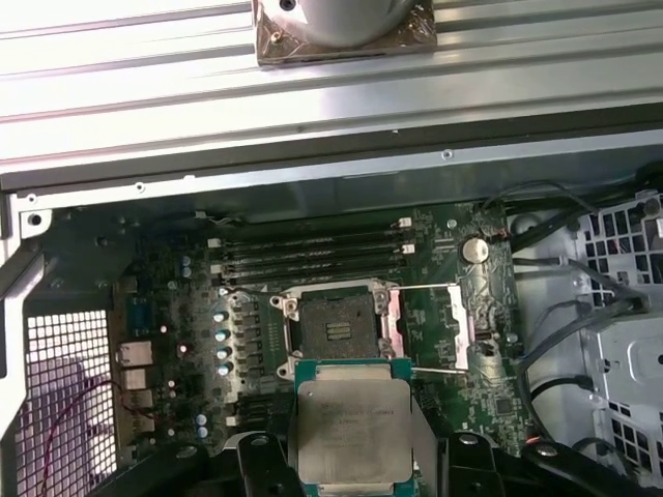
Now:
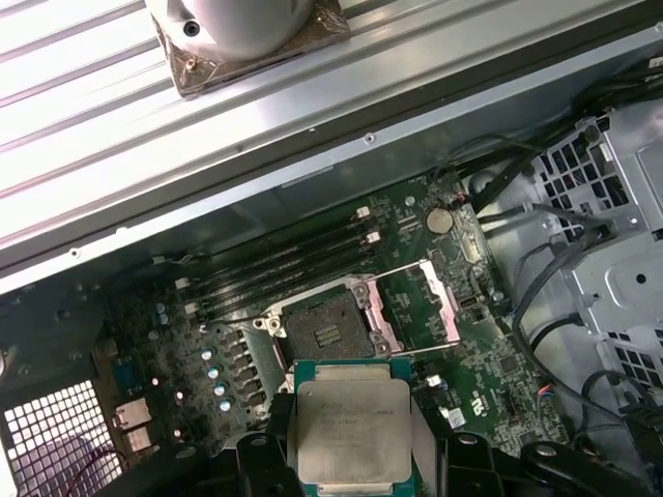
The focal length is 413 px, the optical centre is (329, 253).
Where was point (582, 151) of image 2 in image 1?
[636, 221]
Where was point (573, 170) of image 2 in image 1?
[620, 237]
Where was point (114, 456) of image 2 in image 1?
[109, 388]
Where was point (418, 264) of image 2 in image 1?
[445, 286]
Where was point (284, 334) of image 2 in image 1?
[297, 318]
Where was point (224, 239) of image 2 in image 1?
[265, 212]
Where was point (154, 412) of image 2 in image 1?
[155, 358]
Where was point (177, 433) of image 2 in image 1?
[171, 383]
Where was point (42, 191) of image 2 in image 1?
[103, 119]
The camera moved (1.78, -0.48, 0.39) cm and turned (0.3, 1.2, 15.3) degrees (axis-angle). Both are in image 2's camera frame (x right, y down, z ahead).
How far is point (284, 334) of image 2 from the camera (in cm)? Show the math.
Match in image 1: (297, 318)
Lens distortion: small
Corrected for the turn = (297, 318) rotated by (-0.3, -1.2, -15.3) degrees = (307, 328)
Disparity in x = 307 - 284 = 23 px
Pixels from centre = 307 - 329 = -22 px
Depth = (focal length · move right - pixels from centre · move ahead) / disparity = (413 · 1.78 - (-22) · 0.39) / 23 = (735.14 - (-8.58)) / 23 = 743.72 / 23 = 32.3 cm
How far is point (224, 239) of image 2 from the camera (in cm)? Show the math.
Match in image 1: (265, 212)
Lens distortion: small
Corrected for the turn = (265, 212) rotated by (-0.3, -1.2, -15.3) degrees = (248, 234)
Disparity in x = 248 - 224 = 24 px
Pixels from centre = 248 - 329 = -81 px
Depth = (focal length · move right - pixels from centre · move ahead) / disparity = (413 · 1.78 - (-81) · 0.39) / 24 = (735.14 - (-31.59)) / 24 = 766.73 / 24 = 31.9 cm
